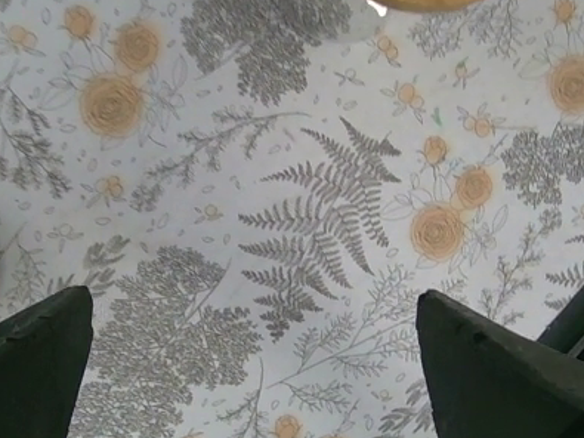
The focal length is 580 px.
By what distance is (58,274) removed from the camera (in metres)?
0.36

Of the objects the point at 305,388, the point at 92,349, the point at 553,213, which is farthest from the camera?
the point at 553,213

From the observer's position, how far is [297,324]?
39.7 centimetres

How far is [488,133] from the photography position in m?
0.42

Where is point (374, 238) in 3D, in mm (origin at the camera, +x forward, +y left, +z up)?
(404, -57, -14)

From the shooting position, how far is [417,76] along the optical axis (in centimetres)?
40.4

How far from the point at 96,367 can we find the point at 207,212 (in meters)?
0.13

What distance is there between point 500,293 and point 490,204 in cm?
6.5

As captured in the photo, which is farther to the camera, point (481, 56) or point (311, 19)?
point (481, 56)

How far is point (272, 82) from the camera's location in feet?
1.26

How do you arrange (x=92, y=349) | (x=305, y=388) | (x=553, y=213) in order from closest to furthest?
1. (x=92, y=349)
2. (x=305, y=388)
3. (x=553, y=213)

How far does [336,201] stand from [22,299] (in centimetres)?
21.6

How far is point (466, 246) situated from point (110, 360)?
0.850ft

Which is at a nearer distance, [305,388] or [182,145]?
[182,145]

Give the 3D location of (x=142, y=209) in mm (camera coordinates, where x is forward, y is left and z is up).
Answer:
(372, 98, 6)

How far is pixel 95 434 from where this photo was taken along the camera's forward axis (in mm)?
374

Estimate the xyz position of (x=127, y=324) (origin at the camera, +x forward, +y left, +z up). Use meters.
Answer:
(0.374, 0.109, -0.070)

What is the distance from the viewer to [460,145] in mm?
413

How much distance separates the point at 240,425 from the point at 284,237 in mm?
133

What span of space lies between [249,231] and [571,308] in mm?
250

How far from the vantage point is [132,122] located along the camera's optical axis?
368 mm

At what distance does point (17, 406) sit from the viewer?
0.329 ft
